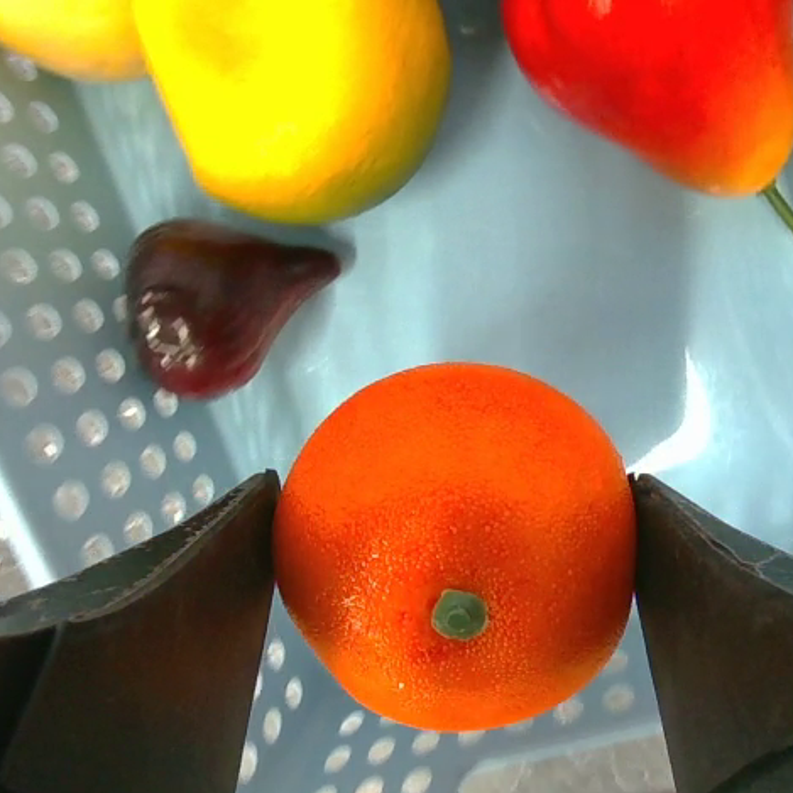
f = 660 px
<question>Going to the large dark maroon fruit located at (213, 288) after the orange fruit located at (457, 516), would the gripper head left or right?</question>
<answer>left</answer>
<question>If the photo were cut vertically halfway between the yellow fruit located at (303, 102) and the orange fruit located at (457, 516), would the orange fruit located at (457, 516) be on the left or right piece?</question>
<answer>right</answer>
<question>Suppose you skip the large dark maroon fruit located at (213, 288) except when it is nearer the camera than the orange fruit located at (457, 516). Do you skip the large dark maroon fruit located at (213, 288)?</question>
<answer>yes</answer>
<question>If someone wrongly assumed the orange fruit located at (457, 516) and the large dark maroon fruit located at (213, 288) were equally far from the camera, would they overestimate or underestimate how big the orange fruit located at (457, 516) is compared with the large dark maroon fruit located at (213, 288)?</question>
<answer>overestimate</answer>
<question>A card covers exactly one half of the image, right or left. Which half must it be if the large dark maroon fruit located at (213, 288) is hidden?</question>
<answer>left</answer>
